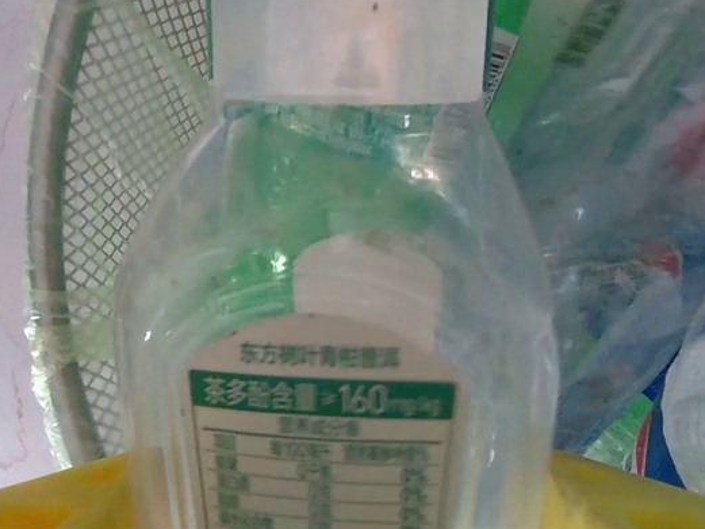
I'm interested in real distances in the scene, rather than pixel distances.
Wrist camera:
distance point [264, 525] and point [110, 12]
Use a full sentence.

Measured point to point, point [264, 525] and point [110, 12] are 0.109 meters apart.

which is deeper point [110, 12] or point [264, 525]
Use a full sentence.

Of point [110, 12] and point [264, 525], the more remote from the camera is point [110, 12].

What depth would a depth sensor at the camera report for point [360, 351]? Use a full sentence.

Point [360, 351] is at a depth of 0.064 meters.

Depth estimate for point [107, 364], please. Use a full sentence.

The depth of point [107, 364] is 0.122 meters.

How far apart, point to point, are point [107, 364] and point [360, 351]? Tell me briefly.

Straight-line distance, point [107, 364] to point [360, 351]: 0.084 meters.

